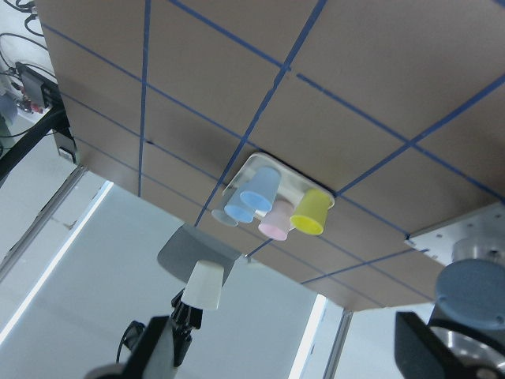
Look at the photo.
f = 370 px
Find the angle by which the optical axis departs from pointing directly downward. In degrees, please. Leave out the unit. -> 63
